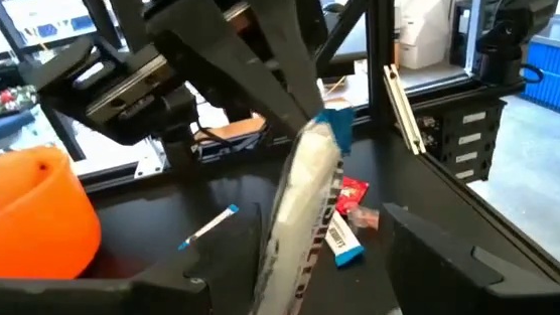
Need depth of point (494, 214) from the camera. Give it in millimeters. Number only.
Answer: 367
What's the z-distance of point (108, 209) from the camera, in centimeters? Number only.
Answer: 51.1
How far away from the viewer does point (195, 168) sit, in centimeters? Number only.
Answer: 55.2
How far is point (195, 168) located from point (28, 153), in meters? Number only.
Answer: 0.228
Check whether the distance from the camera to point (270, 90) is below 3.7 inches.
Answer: no
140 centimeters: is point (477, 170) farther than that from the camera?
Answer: no
